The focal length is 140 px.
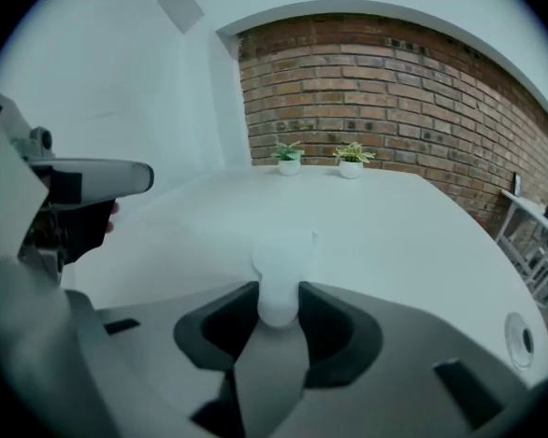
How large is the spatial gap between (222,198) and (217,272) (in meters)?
0.209

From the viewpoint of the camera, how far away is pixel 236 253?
0.487 feet

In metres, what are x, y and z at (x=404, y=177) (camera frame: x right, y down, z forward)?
(0.394, -0.121, 0.322)

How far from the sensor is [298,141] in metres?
0.614

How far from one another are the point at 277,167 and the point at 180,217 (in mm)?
348

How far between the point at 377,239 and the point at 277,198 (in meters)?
0.186

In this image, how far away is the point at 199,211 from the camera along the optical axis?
263 mm

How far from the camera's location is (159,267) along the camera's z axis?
0.474ft

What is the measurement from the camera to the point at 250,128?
0.650 meters

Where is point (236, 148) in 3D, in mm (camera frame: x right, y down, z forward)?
(-187, -345, 630)

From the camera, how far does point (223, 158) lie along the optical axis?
1.879ft

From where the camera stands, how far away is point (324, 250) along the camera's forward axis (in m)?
0.138

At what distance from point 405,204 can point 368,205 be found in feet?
0.269

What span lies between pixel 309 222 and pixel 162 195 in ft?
1.539

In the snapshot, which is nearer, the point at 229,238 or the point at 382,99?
the point at 229,238

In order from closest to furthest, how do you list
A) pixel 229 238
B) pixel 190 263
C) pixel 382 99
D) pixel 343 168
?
pixel 190 263
pixel 229 238
pixel 343 168
pixel 382 99

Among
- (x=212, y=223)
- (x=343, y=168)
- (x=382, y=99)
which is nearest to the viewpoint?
(x=212, y=223)

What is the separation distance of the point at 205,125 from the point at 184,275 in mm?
633

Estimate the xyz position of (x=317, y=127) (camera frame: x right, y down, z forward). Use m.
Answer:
(0.195, -0.415, 0.550)

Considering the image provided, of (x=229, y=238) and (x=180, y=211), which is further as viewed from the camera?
(x=180, y=211)

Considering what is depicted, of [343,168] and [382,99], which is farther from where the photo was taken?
[382,99]

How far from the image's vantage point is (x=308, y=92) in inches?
18.79

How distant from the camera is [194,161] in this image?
57.9 cm
